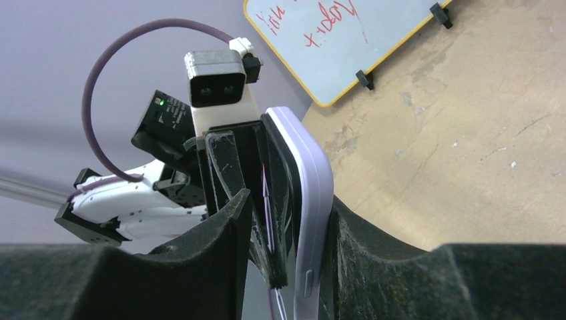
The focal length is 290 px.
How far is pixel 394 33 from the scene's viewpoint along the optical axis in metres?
0.470

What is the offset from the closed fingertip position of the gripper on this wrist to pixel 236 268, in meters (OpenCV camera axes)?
(-0.016, 0.020, -0.050)

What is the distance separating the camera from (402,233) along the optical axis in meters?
0.372

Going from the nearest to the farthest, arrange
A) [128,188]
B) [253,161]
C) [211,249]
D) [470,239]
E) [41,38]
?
[211,249]
[253,161]
[470,239]
[128,188]
[41,38]

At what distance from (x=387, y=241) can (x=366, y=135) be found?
438 mm

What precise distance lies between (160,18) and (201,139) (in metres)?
0.485

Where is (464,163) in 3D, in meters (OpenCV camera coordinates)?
(0.205, -0.002, 0.336)

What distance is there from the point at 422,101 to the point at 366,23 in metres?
0.173

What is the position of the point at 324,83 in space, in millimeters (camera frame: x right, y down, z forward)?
(71, -163, 577)

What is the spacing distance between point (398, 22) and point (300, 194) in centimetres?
45.3

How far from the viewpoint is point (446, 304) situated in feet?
0.116

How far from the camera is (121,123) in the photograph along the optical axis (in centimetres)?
64.4

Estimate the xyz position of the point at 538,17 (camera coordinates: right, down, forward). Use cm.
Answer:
(28.3, -16.7, 32.5)

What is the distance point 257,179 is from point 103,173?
1.970ft

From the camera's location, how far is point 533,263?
3.3 cm

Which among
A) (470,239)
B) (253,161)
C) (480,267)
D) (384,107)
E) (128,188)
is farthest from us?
(384,107)

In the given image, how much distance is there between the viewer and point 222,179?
223 mm

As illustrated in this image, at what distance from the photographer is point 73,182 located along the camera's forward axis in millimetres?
672

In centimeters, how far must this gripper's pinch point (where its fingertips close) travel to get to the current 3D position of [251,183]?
8.9

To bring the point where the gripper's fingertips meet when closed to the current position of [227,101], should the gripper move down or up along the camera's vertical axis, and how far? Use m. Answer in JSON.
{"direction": "up", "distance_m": 0.067}

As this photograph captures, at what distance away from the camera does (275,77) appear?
2.312 feet

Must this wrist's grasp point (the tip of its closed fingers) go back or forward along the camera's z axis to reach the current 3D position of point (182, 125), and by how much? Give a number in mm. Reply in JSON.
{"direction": "forward", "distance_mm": 142}

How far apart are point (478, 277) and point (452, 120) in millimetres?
393

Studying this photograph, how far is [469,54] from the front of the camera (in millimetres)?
383

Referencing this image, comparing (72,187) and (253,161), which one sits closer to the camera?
(253,161)

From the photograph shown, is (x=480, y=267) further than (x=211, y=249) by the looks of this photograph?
No

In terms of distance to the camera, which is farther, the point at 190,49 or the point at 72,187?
the point at 72,187
